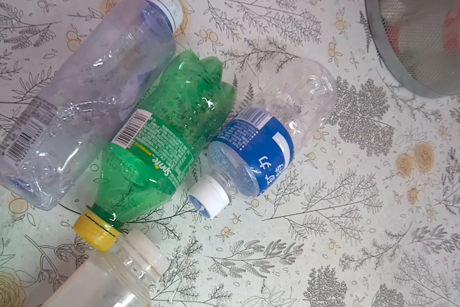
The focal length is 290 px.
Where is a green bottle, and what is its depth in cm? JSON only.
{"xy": [149, 156], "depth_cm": 20.2}
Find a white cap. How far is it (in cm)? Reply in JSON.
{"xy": [207, 194], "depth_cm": 23.3}
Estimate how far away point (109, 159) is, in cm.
20.8
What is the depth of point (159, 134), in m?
0.21
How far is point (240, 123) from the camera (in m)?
0.24
